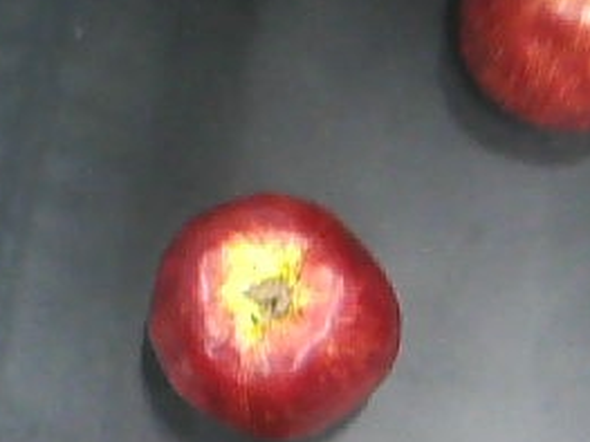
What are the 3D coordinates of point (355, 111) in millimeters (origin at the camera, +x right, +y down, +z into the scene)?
(22, -39, 398)

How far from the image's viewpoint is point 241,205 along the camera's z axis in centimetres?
31.6

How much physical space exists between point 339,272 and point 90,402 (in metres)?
0.113

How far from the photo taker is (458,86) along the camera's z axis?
400 millimetres

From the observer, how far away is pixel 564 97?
0.344 m

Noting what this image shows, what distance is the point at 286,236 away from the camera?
0.307m

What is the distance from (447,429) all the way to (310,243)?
9.9cm

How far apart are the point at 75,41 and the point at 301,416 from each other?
0.171 m

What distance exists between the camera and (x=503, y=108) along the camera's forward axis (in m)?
0.398

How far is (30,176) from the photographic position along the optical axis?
0.392m

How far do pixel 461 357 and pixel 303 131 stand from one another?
9.6 centimetres

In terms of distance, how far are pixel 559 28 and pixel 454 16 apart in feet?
0.258

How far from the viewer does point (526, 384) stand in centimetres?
37.2

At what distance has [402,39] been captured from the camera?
1.327 feet

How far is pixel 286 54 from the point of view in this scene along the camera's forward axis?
0.403 meters

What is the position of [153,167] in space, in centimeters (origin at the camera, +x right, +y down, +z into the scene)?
(-5.0, -1.9, 39.2)

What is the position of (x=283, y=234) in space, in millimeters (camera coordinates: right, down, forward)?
(-3, 4, 307)

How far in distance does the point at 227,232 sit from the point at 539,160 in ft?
0.443
